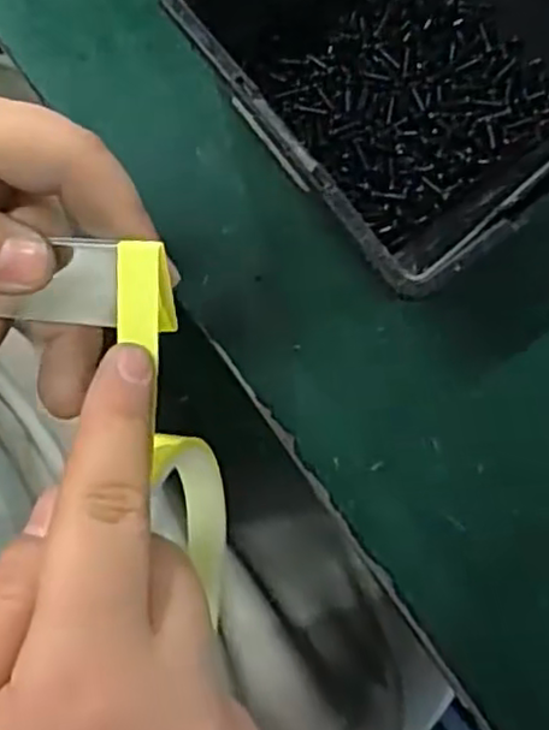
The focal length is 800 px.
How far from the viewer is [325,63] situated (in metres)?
0.272

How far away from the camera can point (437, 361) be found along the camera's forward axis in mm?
283

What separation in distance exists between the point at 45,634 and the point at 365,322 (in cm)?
15.1

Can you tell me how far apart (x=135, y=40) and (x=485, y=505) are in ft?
0.653

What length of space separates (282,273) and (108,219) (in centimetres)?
9.0

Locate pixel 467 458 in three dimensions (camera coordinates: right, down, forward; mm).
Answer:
(61, 28, 282)

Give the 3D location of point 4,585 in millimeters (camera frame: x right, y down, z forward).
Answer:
(-63, 50, 191)

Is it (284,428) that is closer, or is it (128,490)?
(128,490)

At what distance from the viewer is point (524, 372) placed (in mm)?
287

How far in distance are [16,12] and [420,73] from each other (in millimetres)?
148

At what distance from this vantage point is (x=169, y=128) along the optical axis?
0.278 meters

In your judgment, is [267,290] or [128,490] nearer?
[128,490]

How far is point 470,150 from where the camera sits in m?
0.274

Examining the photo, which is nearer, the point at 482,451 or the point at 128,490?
the point at 128,490

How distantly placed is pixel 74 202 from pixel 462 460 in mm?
156

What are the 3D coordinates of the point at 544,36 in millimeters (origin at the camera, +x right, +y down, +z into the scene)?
(93, -114, 276)

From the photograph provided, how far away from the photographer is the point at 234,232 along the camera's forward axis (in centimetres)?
27.7

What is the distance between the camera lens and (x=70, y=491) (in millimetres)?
181

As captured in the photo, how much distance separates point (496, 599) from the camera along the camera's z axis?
28.4 centimetres

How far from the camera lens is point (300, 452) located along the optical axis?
279 mm

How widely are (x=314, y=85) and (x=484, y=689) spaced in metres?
0.201
